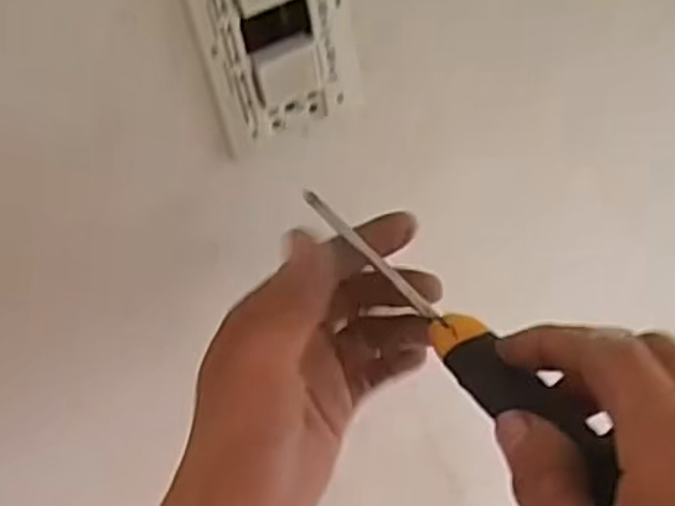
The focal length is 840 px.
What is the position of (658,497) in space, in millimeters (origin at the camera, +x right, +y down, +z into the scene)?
(86, 66, 221)

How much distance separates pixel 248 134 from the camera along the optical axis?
40.0cm

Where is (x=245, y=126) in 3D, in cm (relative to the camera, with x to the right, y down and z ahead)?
(-4.3, -5.8, 39.7)

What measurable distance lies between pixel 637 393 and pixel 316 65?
223mm

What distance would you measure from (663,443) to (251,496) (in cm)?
16.7

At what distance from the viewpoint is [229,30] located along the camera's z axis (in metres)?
0.37

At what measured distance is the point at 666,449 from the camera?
0.22 meters

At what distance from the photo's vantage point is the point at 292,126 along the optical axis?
1.347 feet

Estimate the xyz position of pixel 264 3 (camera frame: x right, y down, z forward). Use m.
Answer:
(-0.030, -0.102, 0.360)

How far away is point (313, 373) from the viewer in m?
0.38

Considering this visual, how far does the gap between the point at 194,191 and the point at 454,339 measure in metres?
0.17

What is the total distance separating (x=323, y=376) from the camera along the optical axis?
38.2cm

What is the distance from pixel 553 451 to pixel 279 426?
0.11 metres

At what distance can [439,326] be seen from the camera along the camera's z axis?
0.32 metres

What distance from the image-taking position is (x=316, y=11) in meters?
0.38

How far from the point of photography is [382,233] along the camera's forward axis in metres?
0.36
